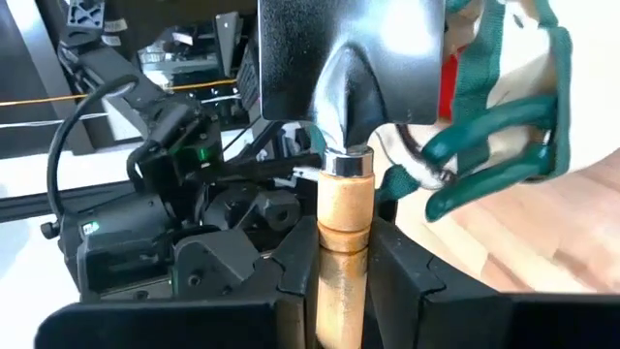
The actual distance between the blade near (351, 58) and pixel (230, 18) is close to 1.170 m.
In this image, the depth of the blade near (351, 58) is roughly 0.082 m.
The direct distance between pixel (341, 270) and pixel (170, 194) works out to 0.183 m.
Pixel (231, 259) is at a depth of 0.138 m.
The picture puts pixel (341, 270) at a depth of 0.094 m.
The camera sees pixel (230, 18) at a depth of 1.086 m.
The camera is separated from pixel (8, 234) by 2.783 m.
